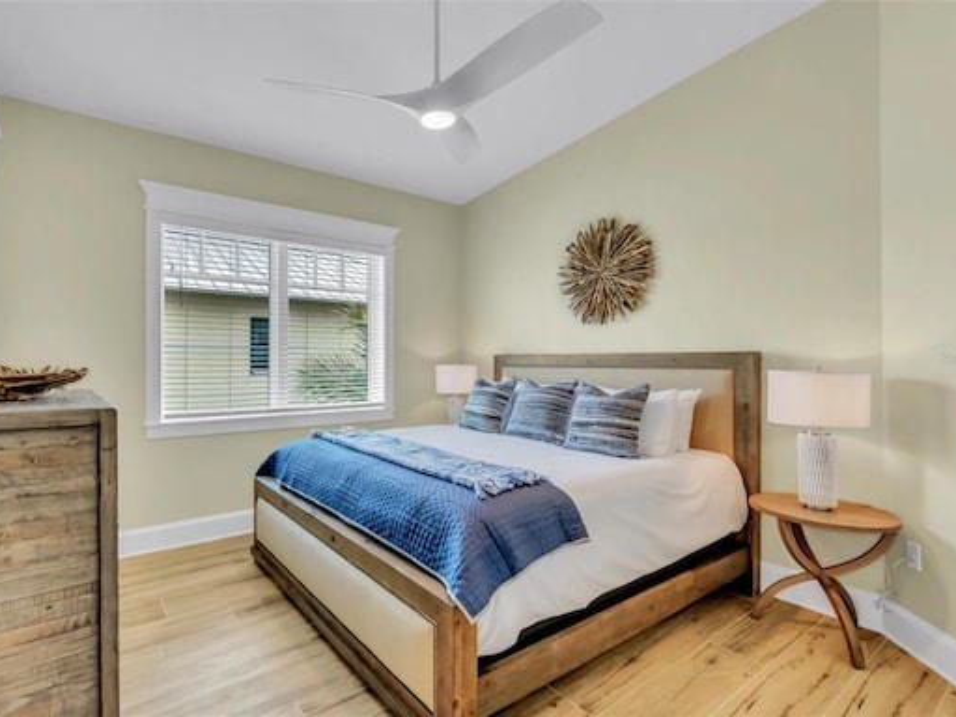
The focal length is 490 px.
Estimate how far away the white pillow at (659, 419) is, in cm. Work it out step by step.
Endpoints: (659, 390), (654, 457)
Actual span ≈ 36.9 cm
Span in the image = √((659 − 654)² + (457 − 390)²) = 67 px
Distance from the camera = focal length × actual span / span in the image = 490 × 36.9 / 67 = 269.9 cm
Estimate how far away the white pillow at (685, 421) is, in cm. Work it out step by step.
Endpoints: (689, 389), (676, 452)
Actual span ≈ 37.0 cm
Span in the image = √((689 − 676)² + (452 − 389)²) = 64 px
Distance from the camera = focal length × actual span / span in the image = 490 × 37.0 / 64 = 283.3 cm
